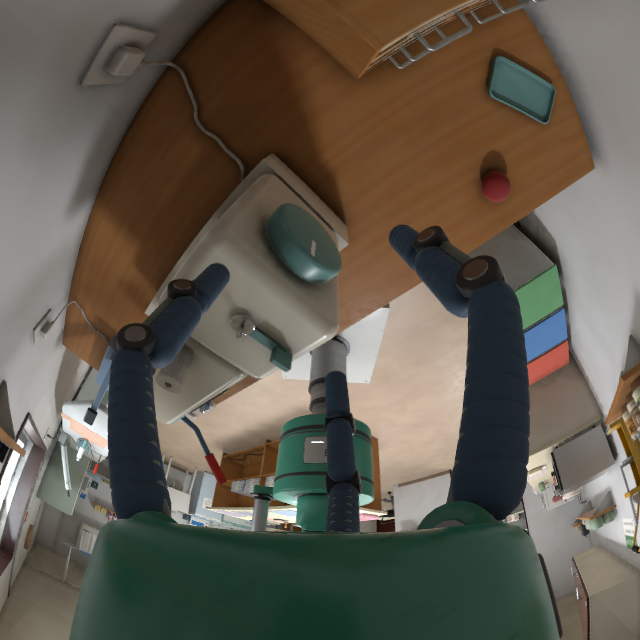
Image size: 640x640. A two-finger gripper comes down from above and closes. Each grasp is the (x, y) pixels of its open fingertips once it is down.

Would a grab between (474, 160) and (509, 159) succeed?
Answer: No

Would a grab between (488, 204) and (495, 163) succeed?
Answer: Yes

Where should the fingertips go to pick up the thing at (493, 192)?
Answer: [[483, 202], [502, 166]]

